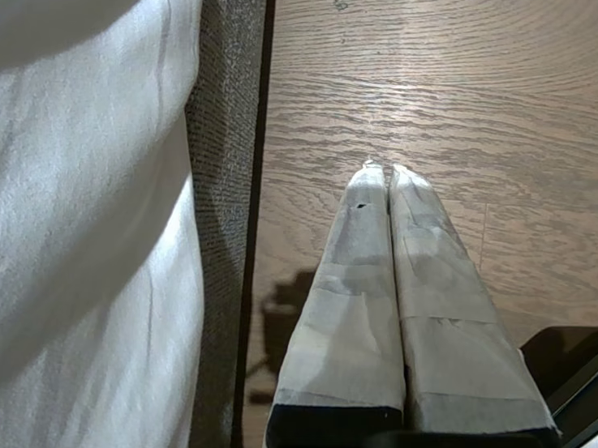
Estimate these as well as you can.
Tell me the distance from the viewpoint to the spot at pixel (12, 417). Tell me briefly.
I'd say 18.6 centimeters.

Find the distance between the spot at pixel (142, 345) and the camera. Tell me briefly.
About 25.8 centimeters.

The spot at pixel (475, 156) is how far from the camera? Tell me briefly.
Around 58.5 centimeters.

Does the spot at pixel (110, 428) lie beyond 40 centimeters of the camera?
no

